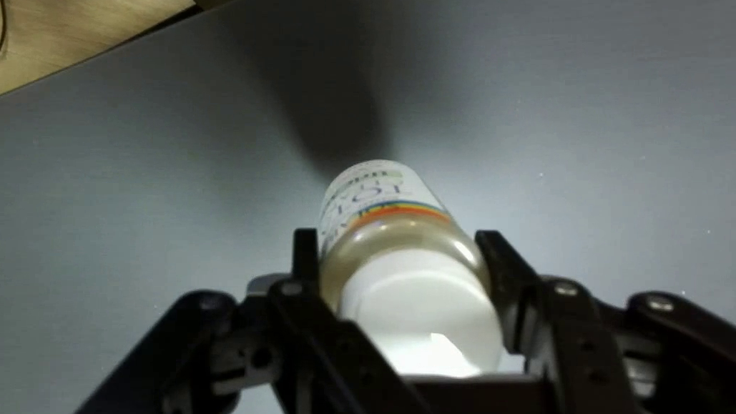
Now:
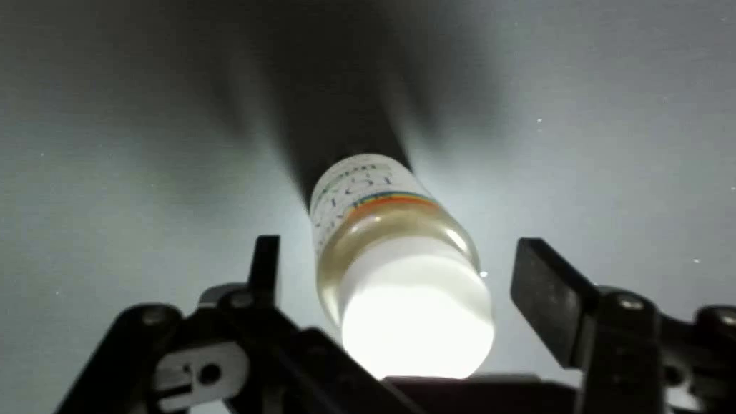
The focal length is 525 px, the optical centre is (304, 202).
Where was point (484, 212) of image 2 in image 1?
hidden
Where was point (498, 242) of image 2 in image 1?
hidden
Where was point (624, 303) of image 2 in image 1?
on the gripper
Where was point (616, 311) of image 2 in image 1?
on the gripper
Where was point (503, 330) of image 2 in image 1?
hidden
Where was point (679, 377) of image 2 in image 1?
on the gripper
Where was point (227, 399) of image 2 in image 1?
on the gripper
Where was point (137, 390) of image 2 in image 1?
on the gripper
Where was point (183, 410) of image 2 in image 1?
on the gripper
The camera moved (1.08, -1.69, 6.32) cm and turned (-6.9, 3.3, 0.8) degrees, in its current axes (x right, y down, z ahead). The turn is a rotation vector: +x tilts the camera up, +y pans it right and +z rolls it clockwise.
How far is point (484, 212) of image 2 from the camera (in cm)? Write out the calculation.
Match in image 1: hidden, so can't triangulate
Estimated depth: about 24.5 cm
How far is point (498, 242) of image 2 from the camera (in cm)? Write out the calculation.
Match in image 1: hidden, so can't triangulate
Estimated depth: about 25.0 cm
